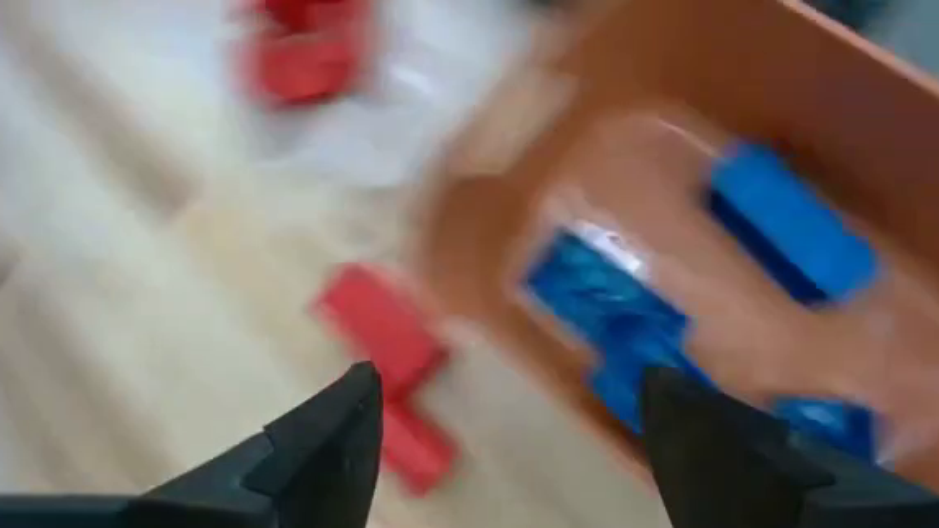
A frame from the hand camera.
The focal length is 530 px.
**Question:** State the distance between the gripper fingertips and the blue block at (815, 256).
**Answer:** 5.5 inches

